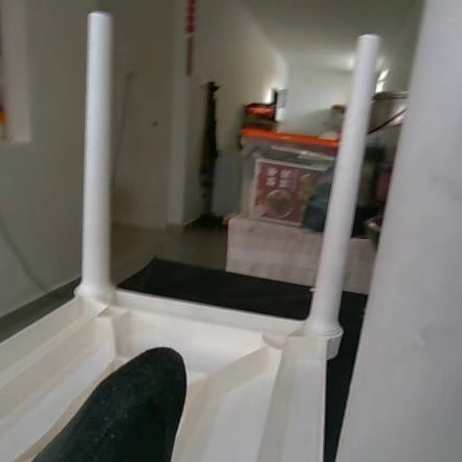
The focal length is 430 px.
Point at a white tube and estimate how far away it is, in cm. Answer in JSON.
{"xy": [322, 324], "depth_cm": 52.7}
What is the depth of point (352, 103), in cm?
45.8
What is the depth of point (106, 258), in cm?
59.2
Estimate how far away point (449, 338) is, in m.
0.09
